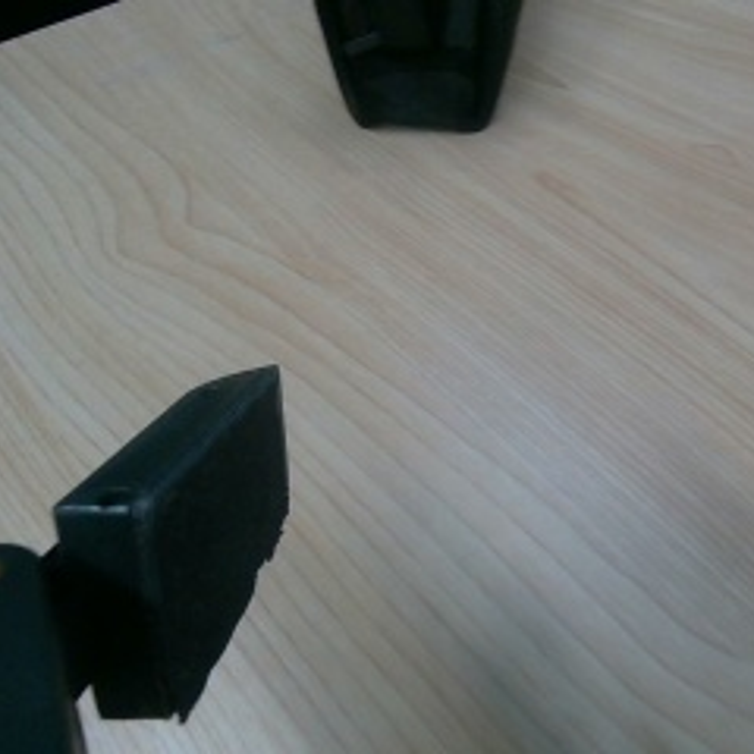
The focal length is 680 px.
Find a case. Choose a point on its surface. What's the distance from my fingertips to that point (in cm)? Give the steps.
Where the fingertips would meet: pixel (536, 428), depth ~ 11.2 cm
Case: pixel (422, 54), depth ~ 25.1 cm
Forward = object depth - fingertip depth = 25.1 - 11.2 = 13.9 cm
Right of the fingertips ~ -3.1 cm
Down from the fingertips ~ -12.8 cm
Straight-line distance = sqrt(forward**2 + right**2 + down**2) = sqrt(13.9**2 + (-3.1)**2 + (-12.8)**2) = 19.1 cm
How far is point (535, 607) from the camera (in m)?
0.154
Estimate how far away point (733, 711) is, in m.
0.140
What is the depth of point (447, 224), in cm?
23.9
